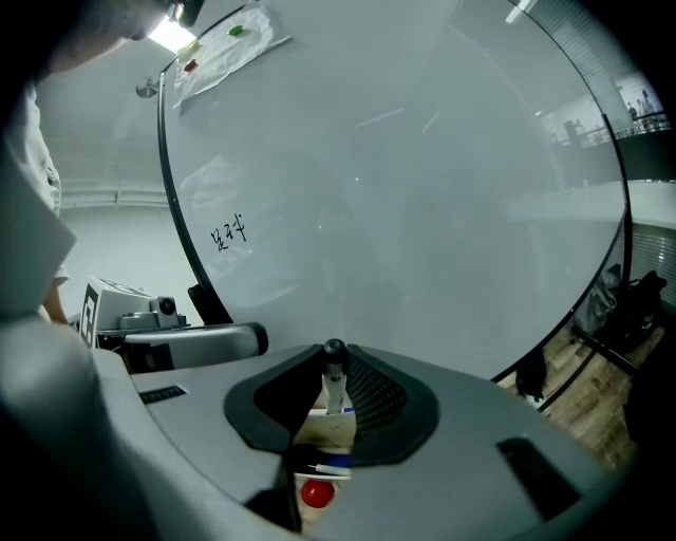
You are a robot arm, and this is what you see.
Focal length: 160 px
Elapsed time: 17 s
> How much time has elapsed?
17 seconds have elapsed.
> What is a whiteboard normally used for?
Writing and drawing with erasable markers.
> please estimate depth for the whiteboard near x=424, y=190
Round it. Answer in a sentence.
The estimated depth of the whiteboard near x=424, y=190 from the camera is 0.12 meters.
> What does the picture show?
A fisheye view past a gripper of a large whiteboard with a little black handwriting on it, with part of a person at the left.
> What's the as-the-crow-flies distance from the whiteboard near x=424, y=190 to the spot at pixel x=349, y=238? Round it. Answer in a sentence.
The spot at pixel x=349, y=238 lies at a distance from the whiteboard near x=424, y=190 of about 0.08 meters.
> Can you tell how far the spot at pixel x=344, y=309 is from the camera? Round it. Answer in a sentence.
Along the camera's viewing axis, the spot at pixel x=344, y=309 is 0.15 meters out.
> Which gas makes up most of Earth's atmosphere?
Nitrogen makes up most of Earth's atmosphere.
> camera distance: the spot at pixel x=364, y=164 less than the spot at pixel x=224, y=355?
No
